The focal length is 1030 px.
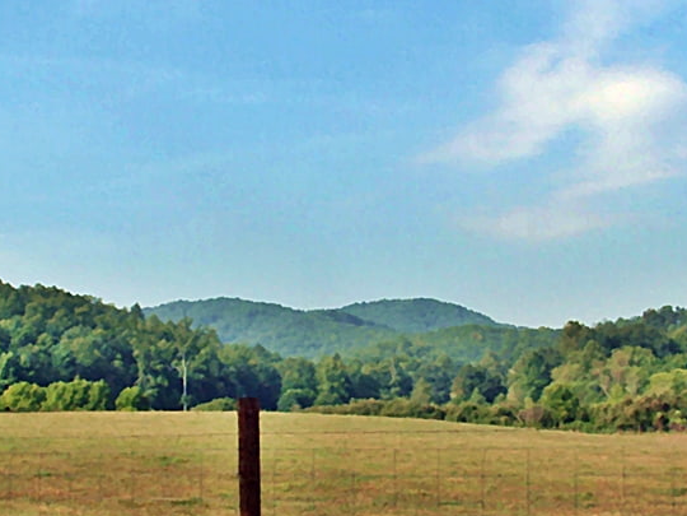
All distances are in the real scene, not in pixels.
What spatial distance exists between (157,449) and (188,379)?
22.4m

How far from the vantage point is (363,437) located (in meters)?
36.9

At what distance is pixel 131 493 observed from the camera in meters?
21.6

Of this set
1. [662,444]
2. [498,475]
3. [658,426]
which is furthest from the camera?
[658,426]

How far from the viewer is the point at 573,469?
27580 mm

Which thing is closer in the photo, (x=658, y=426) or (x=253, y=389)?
(x=658, y=426)

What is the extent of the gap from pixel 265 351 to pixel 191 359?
11724 mm

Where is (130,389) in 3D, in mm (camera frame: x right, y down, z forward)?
(-11504, 7090, 56085)

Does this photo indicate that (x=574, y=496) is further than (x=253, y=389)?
No

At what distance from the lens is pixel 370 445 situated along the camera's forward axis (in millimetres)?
33209

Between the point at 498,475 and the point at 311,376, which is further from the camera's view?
the point at 311,376

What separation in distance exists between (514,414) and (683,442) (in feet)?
86.4

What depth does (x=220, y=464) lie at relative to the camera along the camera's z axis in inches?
1168

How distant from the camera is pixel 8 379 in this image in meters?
61.2

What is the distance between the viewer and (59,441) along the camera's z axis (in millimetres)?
31889

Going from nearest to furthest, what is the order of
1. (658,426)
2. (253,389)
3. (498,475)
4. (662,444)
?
(498,475)
(662,444)
(658,426)
(253,389)

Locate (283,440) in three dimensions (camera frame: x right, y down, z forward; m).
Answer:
(-2.06, 6.22, 35.27)

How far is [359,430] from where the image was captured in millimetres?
38401

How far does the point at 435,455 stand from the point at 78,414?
22.5 metres

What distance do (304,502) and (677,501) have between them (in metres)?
7.92

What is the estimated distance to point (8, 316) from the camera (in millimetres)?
69276

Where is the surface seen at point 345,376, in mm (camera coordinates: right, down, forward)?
(127, 7606, 66253)

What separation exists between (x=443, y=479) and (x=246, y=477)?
1919 centimetres
